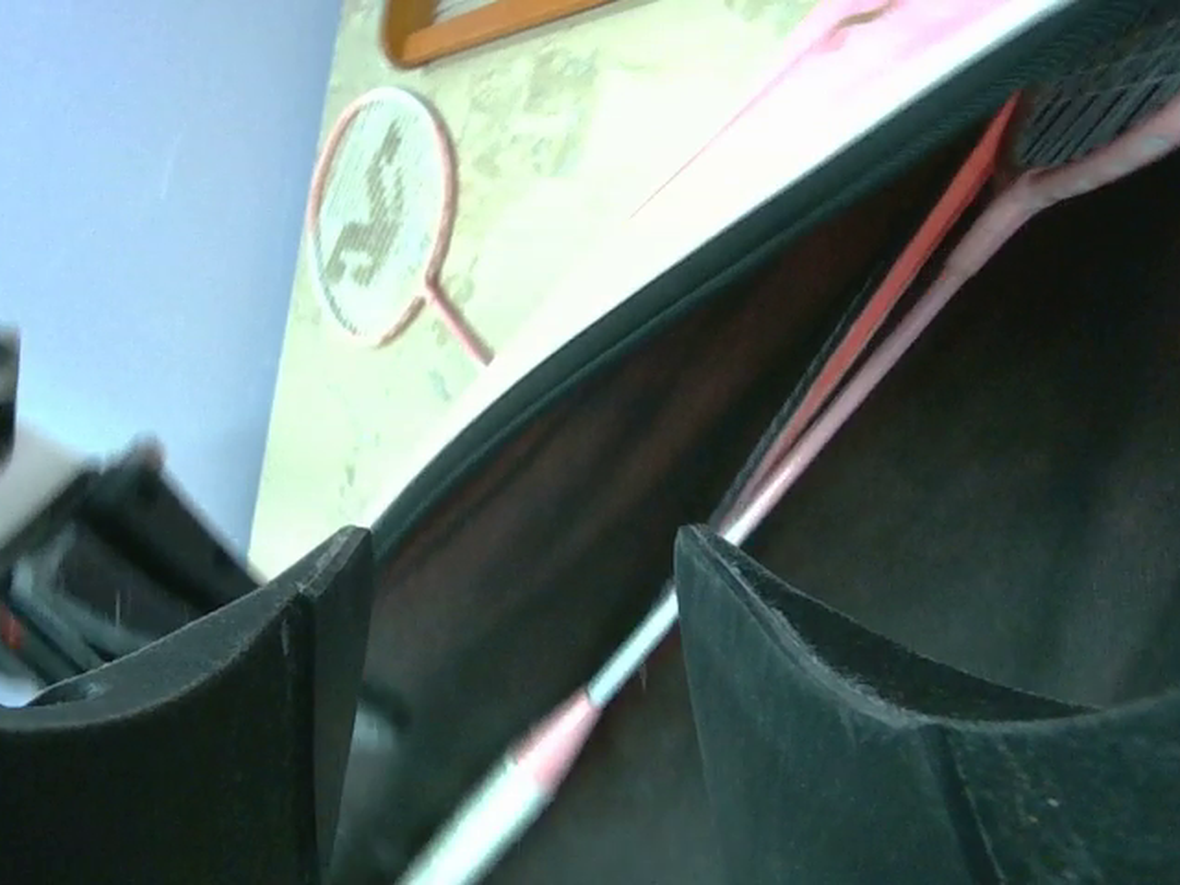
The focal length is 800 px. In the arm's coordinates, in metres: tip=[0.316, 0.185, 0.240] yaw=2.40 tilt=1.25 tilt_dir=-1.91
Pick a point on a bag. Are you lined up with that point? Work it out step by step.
Bag: at (987, 727)
Where the gripper would land, going straight down: (977, 559)
Gap right in the image: about 0.095 m
Gap up in the image: about -0.018 m
Image right, in the arm's axes = (cos(yaw), sin(yaw)) = (cos(2.40), sin(2.40)) = (-0.737, 0.675)
Image up, in the arm's axes = (-sin(yaw), cos(yaw)) = (-0.675, -0.737)
Move = gap right * image right + gap up * image up = 0.095 * (-0.737, 0.675) + (-0.018) * (-0.675, -0.737) = (-0.058, 0.077) m
Target = tip + move = (0.316, 0.185) + (-0.058, 0.077) = (0.258, 0.262) m
Length of the move = sqrt((-0.058)^2 + 0.077^2) = 0.096 m
Lined up (within 0.02 m)? 0.096 >= 0.02, so no
